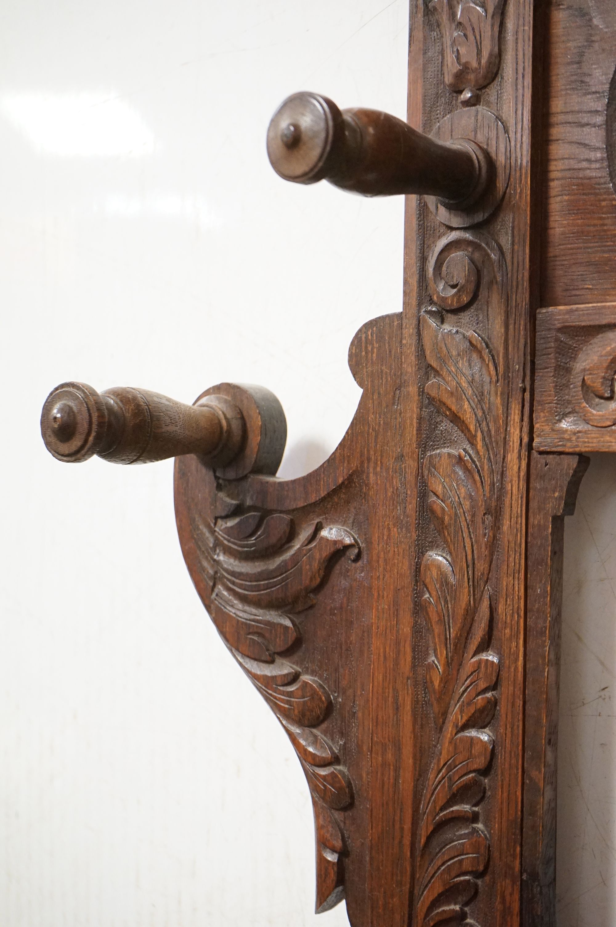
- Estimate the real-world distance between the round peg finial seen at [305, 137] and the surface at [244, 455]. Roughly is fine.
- 30 centimeters
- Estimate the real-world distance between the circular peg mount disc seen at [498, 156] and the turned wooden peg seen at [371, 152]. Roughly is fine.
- 12 centimeters
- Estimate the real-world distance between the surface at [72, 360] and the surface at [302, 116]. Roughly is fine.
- 57 centimeters
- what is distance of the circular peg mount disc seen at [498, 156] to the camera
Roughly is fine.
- 83 centimeters
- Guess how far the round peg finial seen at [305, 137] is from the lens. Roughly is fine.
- 71 centimeters
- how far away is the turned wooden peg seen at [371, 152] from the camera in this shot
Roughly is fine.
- 74 centimeters
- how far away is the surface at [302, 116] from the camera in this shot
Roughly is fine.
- 71 centimeters
